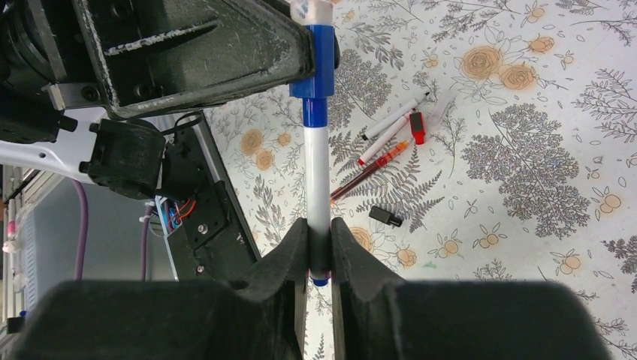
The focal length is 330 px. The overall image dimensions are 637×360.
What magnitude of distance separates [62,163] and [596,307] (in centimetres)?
51.7

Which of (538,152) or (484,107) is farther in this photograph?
(484,107)

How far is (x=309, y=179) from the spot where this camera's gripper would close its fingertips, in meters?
0.034

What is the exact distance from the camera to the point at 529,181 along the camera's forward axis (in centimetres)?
29.5

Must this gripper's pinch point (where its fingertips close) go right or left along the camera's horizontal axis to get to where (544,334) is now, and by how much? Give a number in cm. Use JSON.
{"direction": "right", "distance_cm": 2.2}

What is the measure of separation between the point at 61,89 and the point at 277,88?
36.4 centimetres

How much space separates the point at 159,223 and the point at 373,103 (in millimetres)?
369

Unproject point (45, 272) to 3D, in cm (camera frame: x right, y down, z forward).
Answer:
(-53.3, 17.2, 61.9)

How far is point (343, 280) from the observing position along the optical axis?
79 mm

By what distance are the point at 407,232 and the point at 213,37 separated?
274 millimetres

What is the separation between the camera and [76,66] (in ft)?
0.415

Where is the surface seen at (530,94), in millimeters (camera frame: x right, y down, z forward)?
(204, -87, 313)

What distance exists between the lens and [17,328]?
1.938ft

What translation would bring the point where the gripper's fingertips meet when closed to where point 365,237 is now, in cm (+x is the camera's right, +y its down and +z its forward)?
(4.8, 4.0, 20.3)

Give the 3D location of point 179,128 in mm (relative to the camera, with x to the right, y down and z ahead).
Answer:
(-227, -88, 518)

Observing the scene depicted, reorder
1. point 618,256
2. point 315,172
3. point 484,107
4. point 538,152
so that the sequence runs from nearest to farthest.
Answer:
point 315,172
point 618,256
point 538,152
point 484,107

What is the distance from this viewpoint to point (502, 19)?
0.344 metres

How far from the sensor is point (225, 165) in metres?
0.475

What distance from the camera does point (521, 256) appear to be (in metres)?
0.283

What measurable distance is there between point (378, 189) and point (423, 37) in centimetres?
19.0

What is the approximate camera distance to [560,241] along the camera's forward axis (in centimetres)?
27.3

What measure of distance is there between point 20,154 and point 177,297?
0.422 meters

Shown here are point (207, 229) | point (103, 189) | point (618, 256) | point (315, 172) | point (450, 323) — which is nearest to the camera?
point (450, 323)

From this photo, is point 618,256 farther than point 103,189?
No

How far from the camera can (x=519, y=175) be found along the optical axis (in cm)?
30.0

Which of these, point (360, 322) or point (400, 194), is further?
point (400, 194)

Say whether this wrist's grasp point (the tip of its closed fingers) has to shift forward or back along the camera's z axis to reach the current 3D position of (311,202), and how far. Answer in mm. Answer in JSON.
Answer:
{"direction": "back", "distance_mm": 25}
